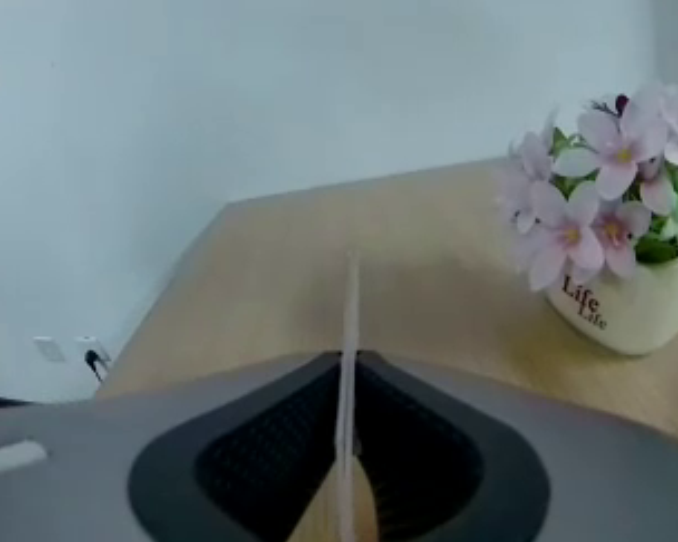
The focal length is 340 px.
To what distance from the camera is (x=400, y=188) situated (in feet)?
1.995

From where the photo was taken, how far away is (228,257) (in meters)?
0.499

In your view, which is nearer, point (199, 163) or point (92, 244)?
point (199, 163)

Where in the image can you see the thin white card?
[351, 293]

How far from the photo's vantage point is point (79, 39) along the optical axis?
48.4cm

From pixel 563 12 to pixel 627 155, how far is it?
2.256ft

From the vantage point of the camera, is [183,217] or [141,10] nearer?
[141,10]

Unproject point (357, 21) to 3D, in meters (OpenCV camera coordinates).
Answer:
(0.034, -0.457, 0.510)

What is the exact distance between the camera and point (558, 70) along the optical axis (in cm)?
57.0

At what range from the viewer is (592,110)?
0.161 m

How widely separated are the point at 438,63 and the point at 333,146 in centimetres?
26.9

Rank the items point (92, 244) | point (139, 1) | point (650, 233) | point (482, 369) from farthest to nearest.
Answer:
point (92, 244) > point (139, 1) > point (482, 369) > point (650, 233)

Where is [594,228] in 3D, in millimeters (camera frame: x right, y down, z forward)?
(156, -19, 177)

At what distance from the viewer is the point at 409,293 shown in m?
0.356

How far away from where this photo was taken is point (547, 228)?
185 mm

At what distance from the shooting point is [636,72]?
57.5cm

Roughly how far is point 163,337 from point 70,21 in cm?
67.9
